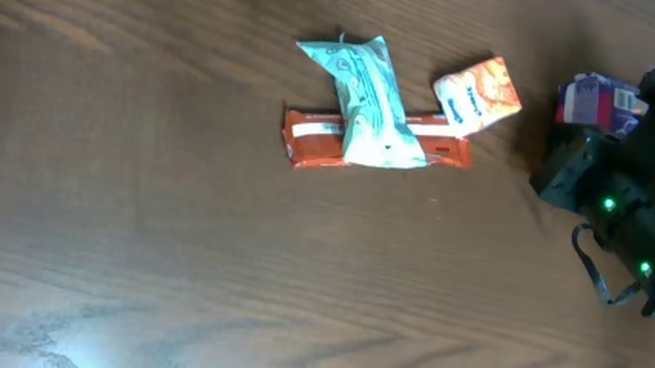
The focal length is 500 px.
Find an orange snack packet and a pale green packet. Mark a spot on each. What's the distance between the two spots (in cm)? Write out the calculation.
Orange snack packet: at (315, 129), depth ≈ 40.3 cm
Pale green packet: at (382, 144), depth ≈ 37.8 cm
Offset in the image plane ≈ 5.4 cm
Depth offset = 40.3 - 37.8 = 2.5 cm
Straight-line distance = √(offset in the image plane² + depth offset²) = √(5.4² + 2.5²) = 6.0 cm
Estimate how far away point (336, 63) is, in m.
0.38
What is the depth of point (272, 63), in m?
0.41
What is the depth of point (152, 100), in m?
0.38
